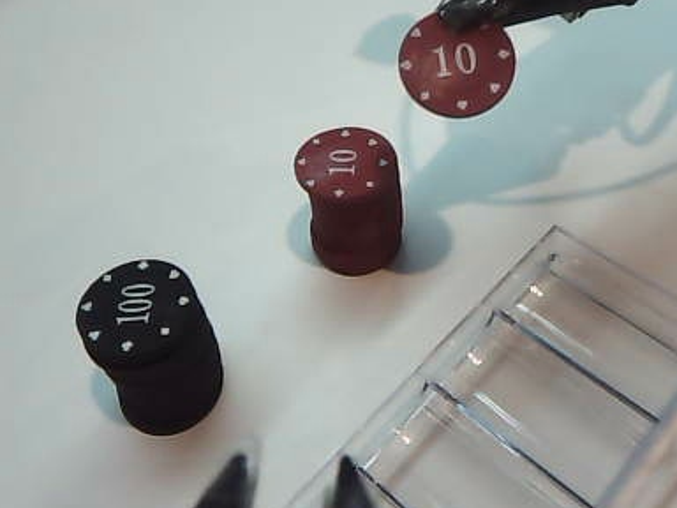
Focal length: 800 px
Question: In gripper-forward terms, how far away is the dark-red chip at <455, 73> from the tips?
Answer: The remaining forward travel before the fingers are even with the dark-red chip at <455, 73> is 0.180m.

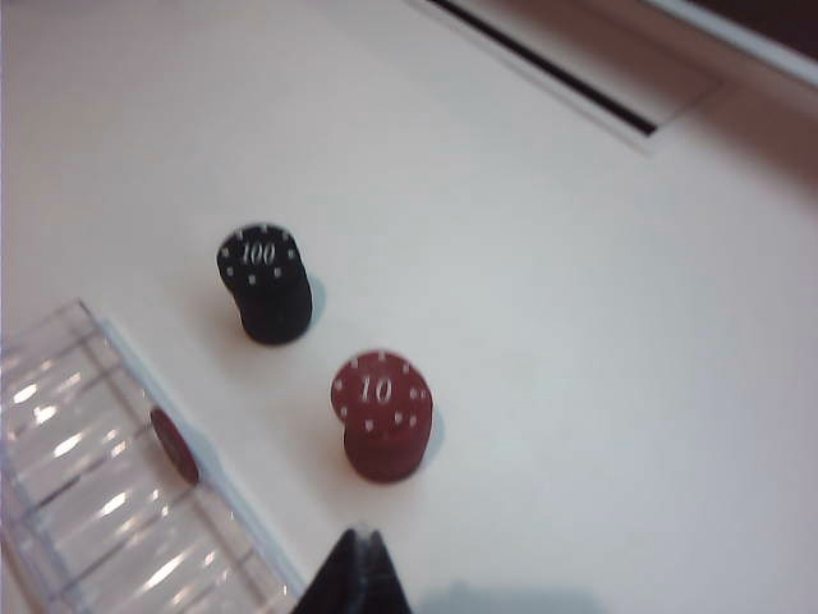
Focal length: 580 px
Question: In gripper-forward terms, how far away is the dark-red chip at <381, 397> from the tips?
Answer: The remaining forward travel before the fingers are even with the dark-red chip at <381, 397> is 0.125m.

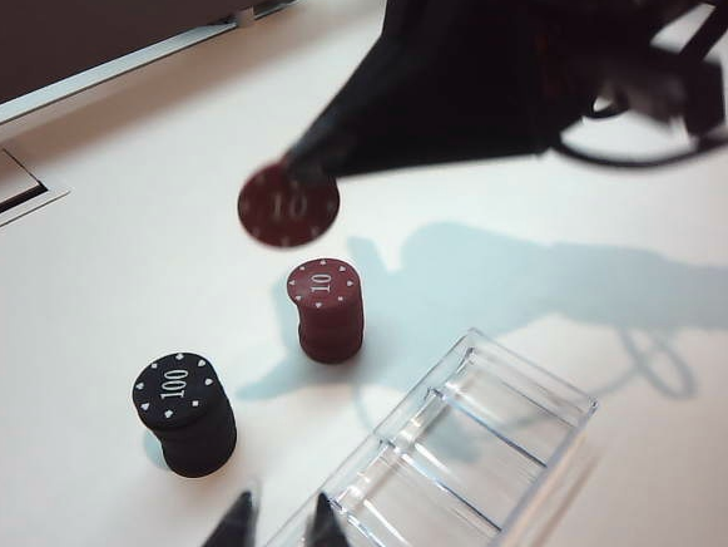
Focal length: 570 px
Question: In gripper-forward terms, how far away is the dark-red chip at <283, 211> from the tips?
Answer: The remaining forward travel before the fingers are even with the dark-red chip at <283, 211> is 0.133m.

